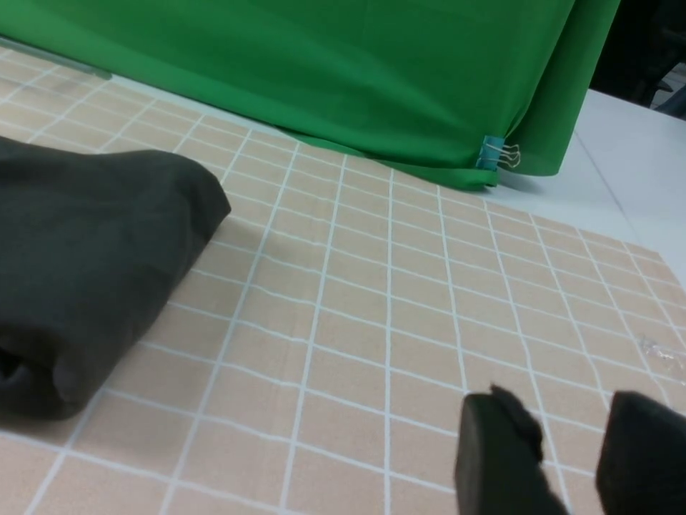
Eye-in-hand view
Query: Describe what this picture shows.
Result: A dark folded cloth lies on a beige surface with a white grid, in front of a green drape, with black gripper fingers at the bottom right.
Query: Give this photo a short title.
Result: Gripper Over a Gridded Work Surface
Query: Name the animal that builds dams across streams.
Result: The beaver
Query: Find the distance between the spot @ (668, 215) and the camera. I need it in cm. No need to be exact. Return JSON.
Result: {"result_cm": 77}
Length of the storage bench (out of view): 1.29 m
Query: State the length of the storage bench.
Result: The storage bench is 1.29 m long.
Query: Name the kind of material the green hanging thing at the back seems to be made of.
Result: Fabric
